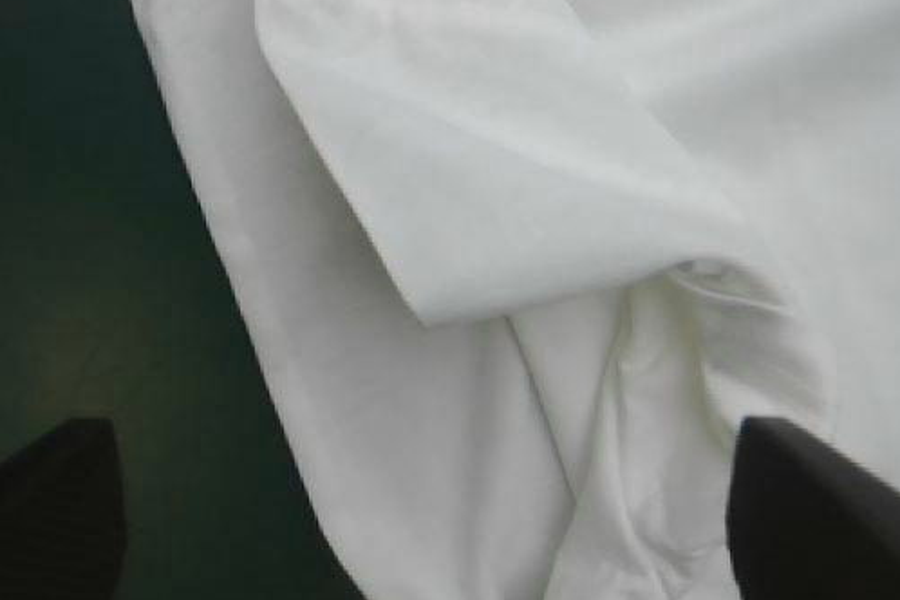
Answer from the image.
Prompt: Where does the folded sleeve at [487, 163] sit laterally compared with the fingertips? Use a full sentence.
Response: The left/right gap between the gripper fingers and the folded sleeve at [487, 163] measures 1.5 cm to the right.

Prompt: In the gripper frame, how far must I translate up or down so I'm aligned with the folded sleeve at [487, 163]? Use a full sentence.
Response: For the arm to point straight at the folded sleeve at [487, 163], its up/down shift in the gripper's own frame is 1.3 cm up.

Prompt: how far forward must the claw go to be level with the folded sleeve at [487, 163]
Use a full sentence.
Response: In the gripper's forward direction, the gap from the tips to the folded sleeve at [487, 163] measures 11.2 cm.

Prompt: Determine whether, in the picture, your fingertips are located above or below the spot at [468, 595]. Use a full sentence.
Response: The fingertips appear above the spot at [468, 595] in the picture.

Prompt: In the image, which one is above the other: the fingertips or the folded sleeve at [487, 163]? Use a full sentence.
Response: The folded sleeve at [487, 163] appears above the fingertips in the image.

